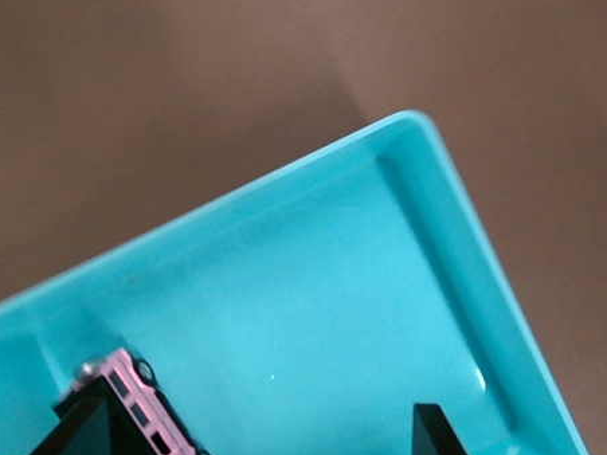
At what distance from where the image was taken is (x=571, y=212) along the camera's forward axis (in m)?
0.354

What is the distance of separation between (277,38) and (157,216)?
0.150 metres

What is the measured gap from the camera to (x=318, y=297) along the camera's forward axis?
0.355 meters

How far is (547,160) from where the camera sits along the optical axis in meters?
0.354

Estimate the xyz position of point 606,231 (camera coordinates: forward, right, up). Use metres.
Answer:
(0.353, 0.206, -0.003)

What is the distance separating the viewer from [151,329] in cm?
36.0

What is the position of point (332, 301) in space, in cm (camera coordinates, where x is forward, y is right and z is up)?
(35.5, 2.0, -5.0)

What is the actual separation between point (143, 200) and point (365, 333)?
18.0cm

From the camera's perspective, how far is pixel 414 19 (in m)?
0.356

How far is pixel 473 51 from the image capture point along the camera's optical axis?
355 millimetres

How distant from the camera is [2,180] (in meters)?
0.368

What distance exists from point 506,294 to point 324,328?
12.8 centimetres

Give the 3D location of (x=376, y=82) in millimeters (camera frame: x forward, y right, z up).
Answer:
(357, 50, 100)

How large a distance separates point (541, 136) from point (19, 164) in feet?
1.202

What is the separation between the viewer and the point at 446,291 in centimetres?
35.3

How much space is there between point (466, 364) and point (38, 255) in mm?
309

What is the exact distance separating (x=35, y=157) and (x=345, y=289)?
0.239 m

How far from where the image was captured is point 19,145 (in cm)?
36.7
